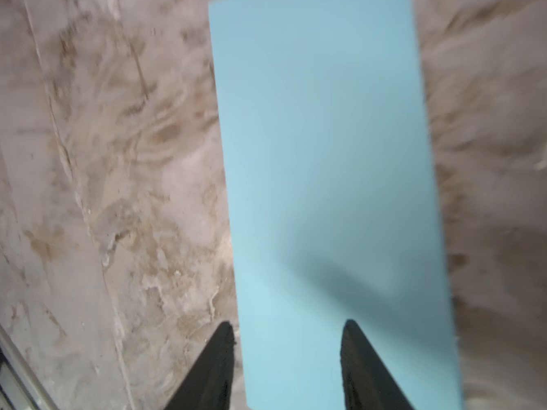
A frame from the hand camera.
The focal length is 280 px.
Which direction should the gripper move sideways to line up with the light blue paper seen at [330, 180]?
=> Right
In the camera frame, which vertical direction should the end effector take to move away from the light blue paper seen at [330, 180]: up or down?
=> Down
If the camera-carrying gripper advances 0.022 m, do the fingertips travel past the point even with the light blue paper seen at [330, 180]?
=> No
